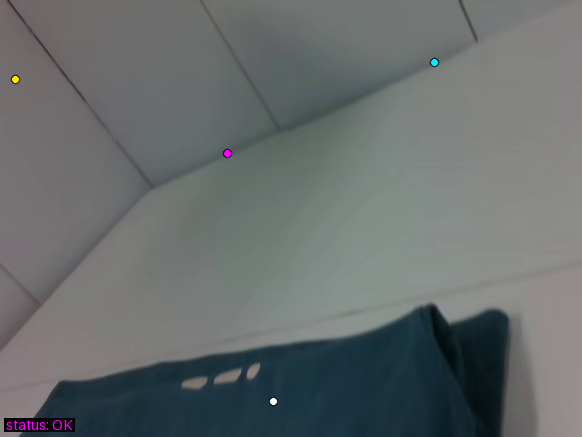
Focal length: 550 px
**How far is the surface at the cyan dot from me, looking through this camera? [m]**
I'd say 0.919 metres.

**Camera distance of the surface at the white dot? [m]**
Its depth is about 0.428 metres.

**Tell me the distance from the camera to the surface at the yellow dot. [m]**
It's about 1.082 metres away.

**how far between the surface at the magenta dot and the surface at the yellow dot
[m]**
Straight line: 0.428 metres.

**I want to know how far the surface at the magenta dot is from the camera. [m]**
It's 1.161 metres away.

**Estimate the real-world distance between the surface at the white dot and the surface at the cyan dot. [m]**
That's roughly 0.681 metres.

